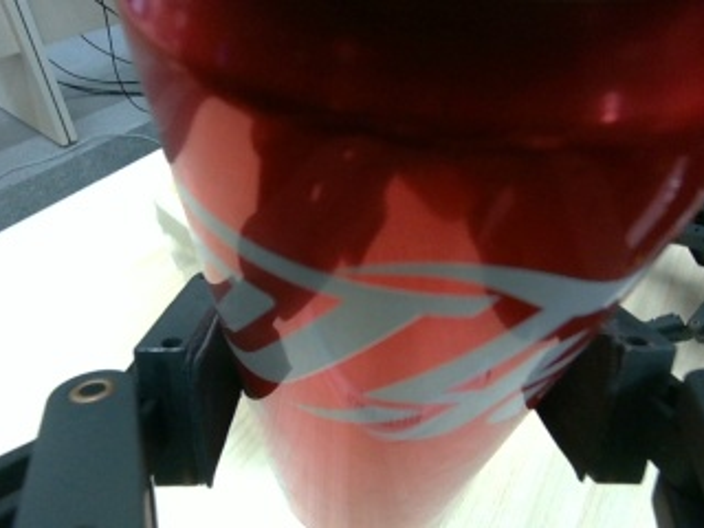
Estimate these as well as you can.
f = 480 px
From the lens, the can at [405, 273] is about 4.7 cm away.
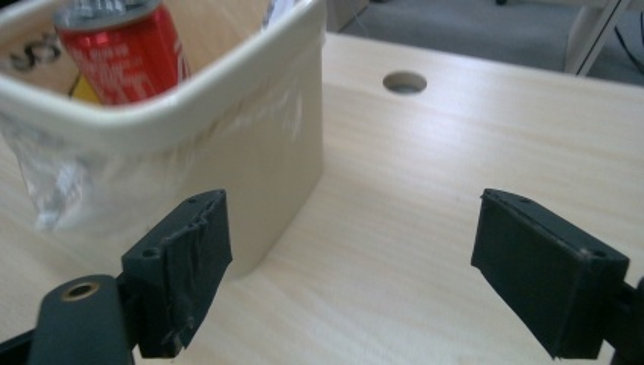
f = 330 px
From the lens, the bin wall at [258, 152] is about 19.4 cm away.
